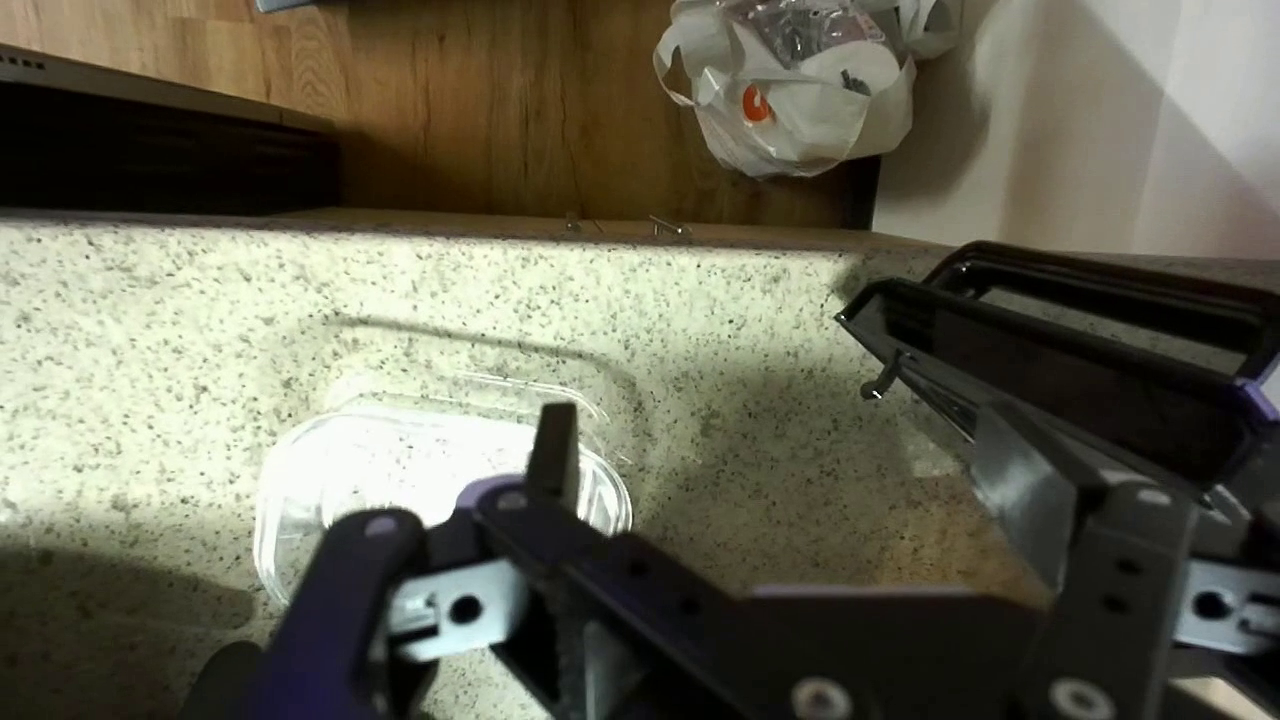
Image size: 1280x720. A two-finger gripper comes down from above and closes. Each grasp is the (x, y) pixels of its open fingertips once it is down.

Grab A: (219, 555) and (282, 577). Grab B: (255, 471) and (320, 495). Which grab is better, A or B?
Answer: B

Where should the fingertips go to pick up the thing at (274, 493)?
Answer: [[256, 464], [320, 487]]

